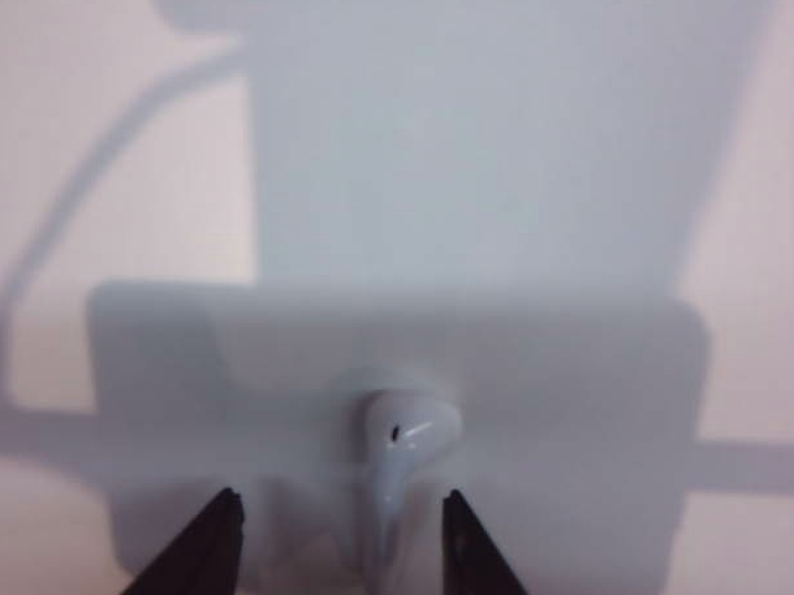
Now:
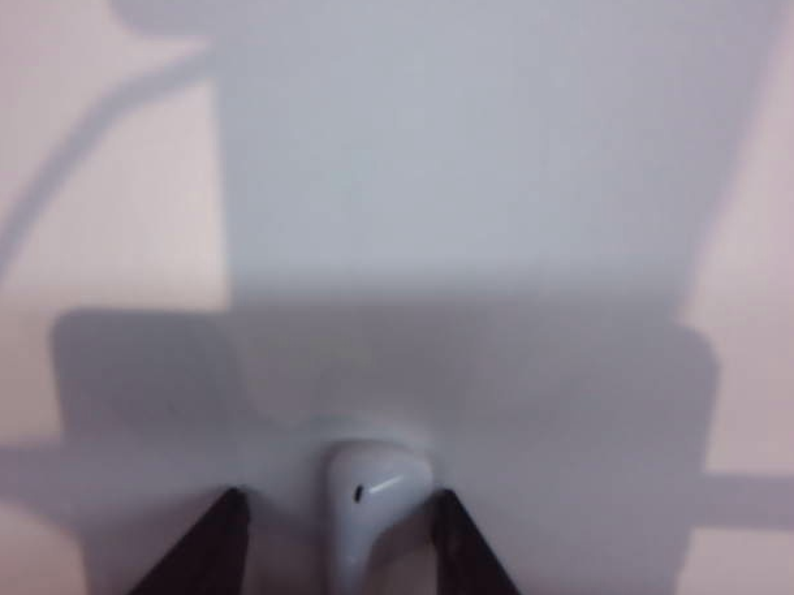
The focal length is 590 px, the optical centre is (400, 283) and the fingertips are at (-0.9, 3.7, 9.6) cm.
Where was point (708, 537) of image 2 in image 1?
[703, 500]
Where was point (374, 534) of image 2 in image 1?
[408, 475]
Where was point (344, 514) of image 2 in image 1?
[381, 453]
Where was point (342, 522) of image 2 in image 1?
[379, 461]
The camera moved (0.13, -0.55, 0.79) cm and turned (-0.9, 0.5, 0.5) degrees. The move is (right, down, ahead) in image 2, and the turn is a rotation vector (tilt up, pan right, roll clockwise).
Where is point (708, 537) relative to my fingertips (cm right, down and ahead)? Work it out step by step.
In image 1: (703, 500)
Lens distortion: small
With the camera's turn undone = (703, 500) rotated by (0.9, -0.5, -0.5) degrees = (697, 486)
Parallax in y = 486 − 537 = -51 px
Pixels from centre = 486 − 283 = 203 px
Depth = (focal length × move down − pixels from centre × move ahead) / parallax = (590 × (-0.55) − 203 × 0.79) / (-51) = (-324.5 − 160.37) / (-51) = -484.87 / (-51) = 9.5 cm
Right of the camera = (x − centre x) × depth / focal length = (708 − 400) × 9.5 / 590 = 5.0 cm
Down from the camera = (y − centre y) × depth / focal length = (537 − 283) × 9.5 / 590 = 4.1 cm
Offset = (right, down, depth) − fingertips = (5.0, 4.1, 9.5) − (-0.9, 3.7, 9.6) = (5.9, 0.4, -0.1) cm
Is that point where the fingertips would close? no
